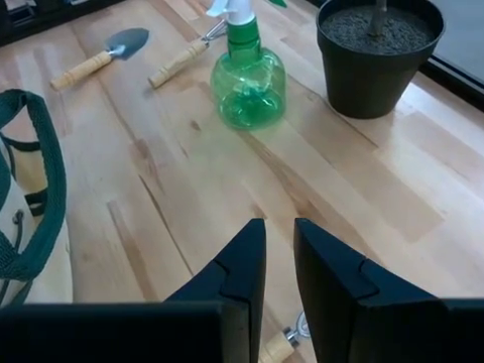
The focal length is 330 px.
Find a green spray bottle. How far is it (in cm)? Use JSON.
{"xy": [248, 74], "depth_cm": 34.4}
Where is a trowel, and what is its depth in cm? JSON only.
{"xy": [125, 43], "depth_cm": 50.9}
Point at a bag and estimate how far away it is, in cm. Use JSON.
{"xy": [1, 253], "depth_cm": 16.3}
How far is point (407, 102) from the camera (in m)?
0.384
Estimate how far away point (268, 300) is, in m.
0.272
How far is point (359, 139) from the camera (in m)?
0.360
